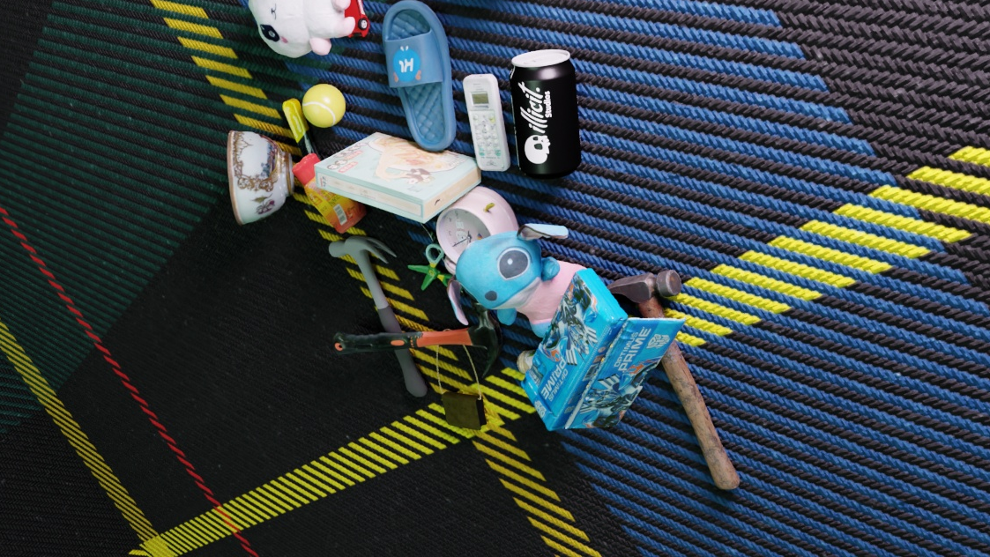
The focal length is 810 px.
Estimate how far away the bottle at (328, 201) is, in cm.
131.0
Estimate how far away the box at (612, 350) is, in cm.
109.9
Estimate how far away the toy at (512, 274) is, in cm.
109.0
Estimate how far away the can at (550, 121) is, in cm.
100.3
